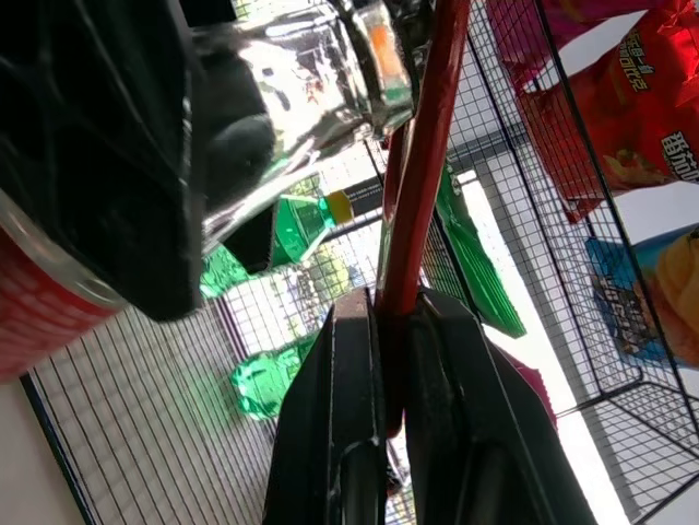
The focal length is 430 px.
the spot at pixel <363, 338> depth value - 3 in
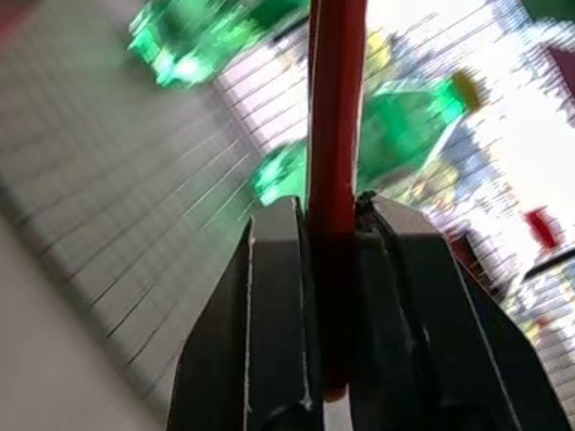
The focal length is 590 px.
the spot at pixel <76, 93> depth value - 11 in
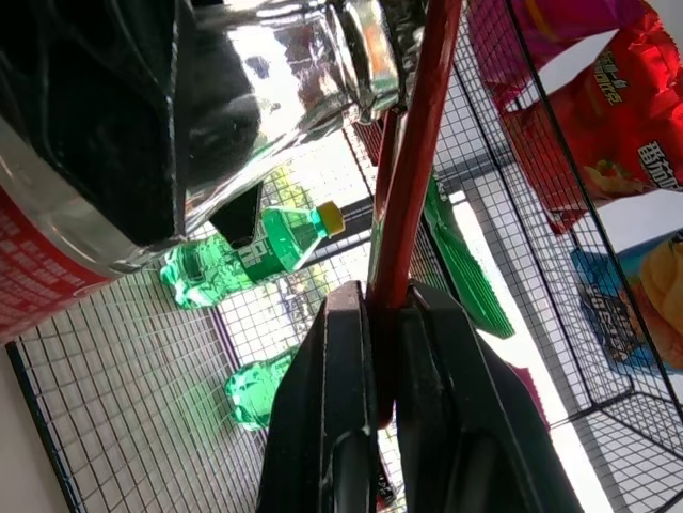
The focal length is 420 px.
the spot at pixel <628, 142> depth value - 13 in
